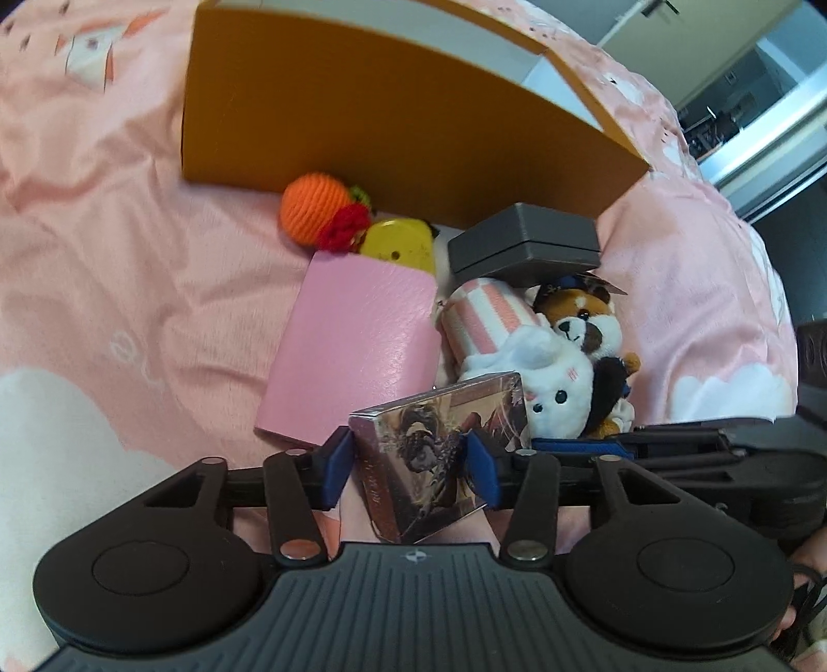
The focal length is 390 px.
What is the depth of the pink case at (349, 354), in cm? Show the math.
Actual size ~ 8.0 cm
Edges: (283, 334), (435, 381)
Apparent size = sqrt((435 - 283)**2 + (381 - 334)**2) = 159 px
Depth = focal length * actual size / apparent size = 390 * 8.0 / 159 = 19.6 cm
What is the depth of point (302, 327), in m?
0.189
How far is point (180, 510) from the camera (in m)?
0.062
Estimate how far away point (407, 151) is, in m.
0.202
